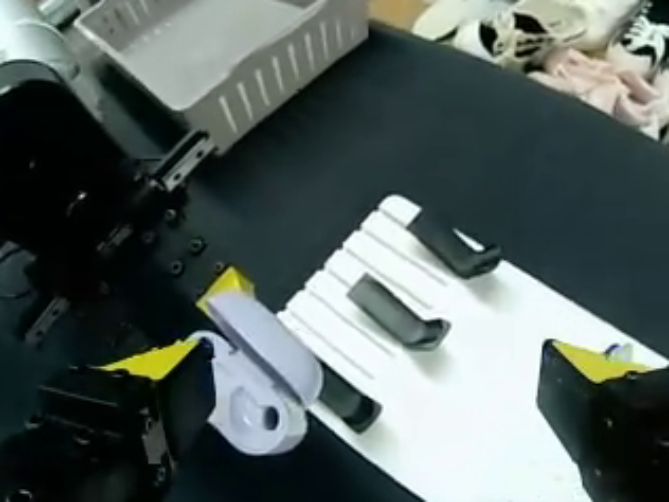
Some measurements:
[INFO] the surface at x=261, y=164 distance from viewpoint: 38.6 centimetres.
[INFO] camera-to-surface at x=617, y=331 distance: 25.3 centimetres.
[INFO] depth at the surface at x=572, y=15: 63.7 centimetres.
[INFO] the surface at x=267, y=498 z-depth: 25.7 centimetres.
